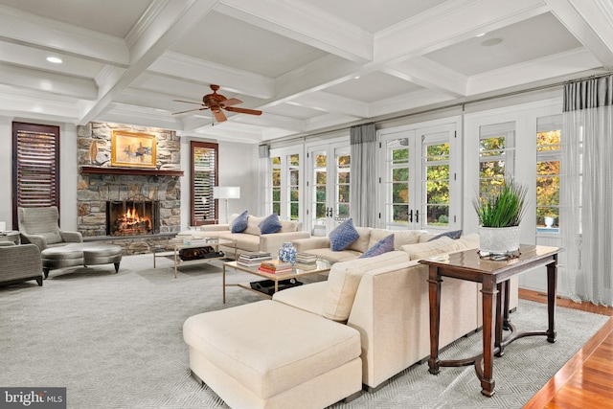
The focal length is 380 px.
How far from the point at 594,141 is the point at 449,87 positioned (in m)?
1.68

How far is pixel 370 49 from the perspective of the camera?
3793 millimetres

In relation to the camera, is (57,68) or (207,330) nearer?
(207,330)

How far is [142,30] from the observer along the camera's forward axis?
3580mm

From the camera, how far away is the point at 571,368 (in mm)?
2574

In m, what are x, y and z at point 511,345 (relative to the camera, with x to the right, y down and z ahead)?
(1.62, 1.11, 2.97)

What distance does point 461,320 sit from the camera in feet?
9.73

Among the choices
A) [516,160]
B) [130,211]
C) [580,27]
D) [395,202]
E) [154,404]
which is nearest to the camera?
[154,404]

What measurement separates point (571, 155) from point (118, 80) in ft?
17.3

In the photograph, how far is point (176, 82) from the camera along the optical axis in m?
5.27

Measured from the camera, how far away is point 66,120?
6762 millimetres

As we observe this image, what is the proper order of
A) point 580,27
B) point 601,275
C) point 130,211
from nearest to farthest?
point 580,27 < point 601,275 < point 130,211

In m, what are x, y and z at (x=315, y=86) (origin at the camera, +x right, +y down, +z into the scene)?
(0.11, -1.43, 4.59)

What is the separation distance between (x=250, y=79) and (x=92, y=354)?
362 centimetres

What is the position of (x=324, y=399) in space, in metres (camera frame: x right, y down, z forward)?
(0.09, 1.04, 2.01)

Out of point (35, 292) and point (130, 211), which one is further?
point (130, 211)

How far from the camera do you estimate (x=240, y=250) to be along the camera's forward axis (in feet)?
21.7

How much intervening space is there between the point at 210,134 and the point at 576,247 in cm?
695

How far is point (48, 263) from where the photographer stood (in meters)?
5.25

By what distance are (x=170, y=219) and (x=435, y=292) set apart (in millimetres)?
7019

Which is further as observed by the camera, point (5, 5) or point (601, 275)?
point (601, 275)

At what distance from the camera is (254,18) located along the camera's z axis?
290 cm

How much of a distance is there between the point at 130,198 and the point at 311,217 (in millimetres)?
3765
